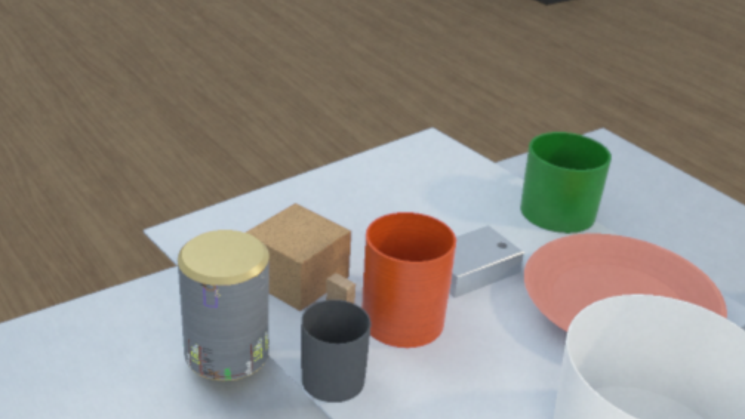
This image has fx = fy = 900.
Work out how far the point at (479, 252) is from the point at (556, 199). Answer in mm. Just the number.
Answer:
120
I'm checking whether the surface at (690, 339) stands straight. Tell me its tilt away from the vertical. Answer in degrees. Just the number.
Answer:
3
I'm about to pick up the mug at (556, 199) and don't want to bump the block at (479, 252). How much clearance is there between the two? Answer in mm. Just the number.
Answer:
71
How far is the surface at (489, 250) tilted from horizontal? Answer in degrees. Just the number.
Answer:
1
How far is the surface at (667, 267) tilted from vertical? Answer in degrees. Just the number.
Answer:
55
